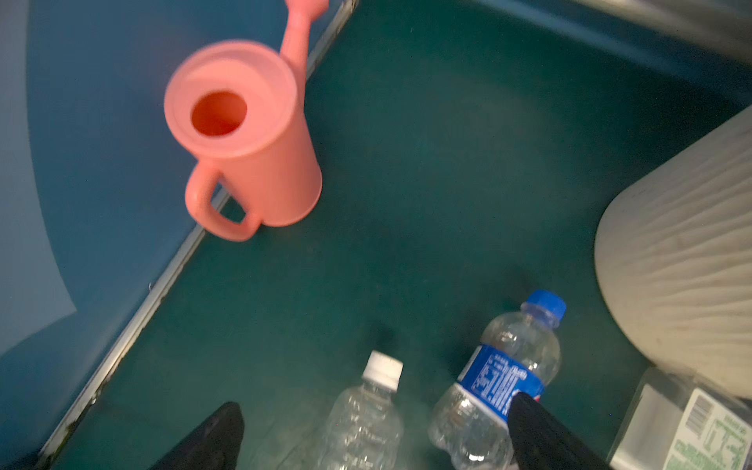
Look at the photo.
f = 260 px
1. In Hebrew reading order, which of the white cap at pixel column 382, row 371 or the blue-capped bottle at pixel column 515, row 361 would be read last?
the white cap
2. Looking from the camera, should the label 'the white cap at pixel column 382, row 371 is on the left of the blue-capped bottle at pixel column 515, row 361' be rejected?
no
